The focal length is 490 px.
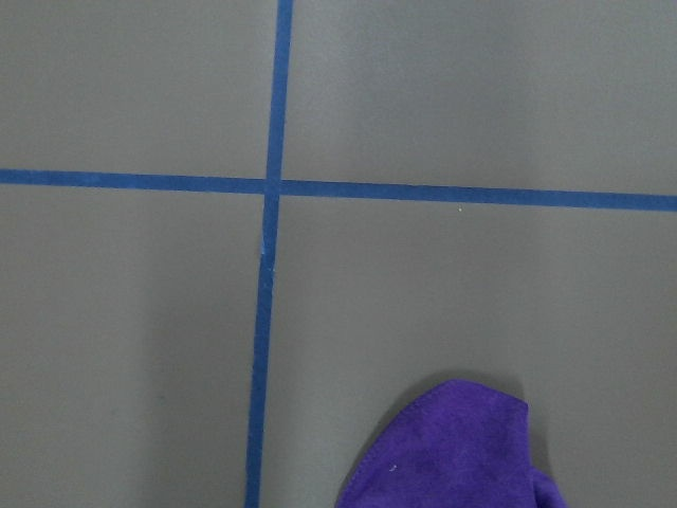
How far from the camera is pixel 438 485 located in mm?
281

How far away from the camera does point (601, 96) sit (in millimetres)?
314

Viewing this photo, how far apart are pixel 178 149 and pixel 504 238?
0.719 ft

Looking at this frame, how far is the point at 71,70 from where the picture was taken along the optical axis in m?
0.328

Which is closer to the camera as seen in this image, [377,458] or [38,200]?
[377,458]

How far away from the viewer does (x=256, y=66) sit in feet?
1.060

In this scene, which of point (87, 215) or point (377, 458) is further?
point (87, 215)

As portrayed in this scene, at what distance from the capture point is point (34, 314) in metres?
0.320

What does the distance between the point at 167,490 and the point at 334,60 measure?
297 mm

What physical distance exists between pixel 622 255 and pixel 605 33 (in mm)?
144

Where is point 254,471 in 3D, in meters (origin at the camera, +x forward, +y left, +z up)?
(0.310, 0.054, -0.139)

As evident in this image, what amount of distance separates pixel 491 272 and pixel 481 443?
10.3 centimetres

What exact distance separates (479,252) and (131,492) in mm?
270

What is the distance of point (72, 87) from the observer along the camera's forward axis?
0.327 m

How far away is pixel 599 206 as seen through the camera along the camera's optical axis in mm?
310

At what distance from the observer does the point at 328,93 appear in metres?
0.320

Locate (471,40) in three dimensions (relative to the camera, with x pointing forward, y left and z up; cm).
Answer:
(31.9, -8.6, 13.8)

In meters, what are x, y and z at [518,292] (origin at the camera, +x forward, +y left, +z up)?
(0.310, -0.113, -0.025)

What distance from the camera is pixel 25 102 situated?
1.075 feet

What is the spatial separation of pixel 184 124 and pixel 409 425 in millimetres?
239
